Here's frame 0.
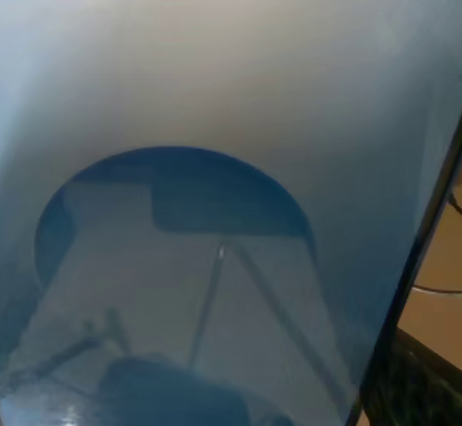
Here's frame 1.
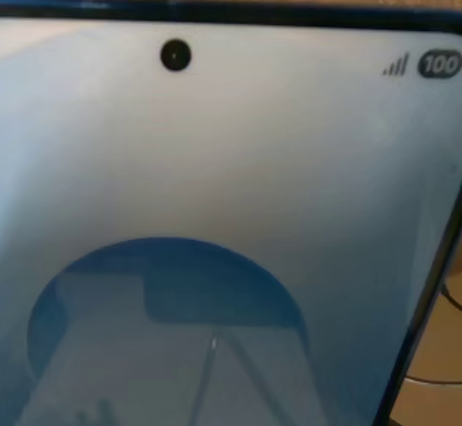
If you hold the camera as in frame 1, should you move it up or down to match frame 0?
down
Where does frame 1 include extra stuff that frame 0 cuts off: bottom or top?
top
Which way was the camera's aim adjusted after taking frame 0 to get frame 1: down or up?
up
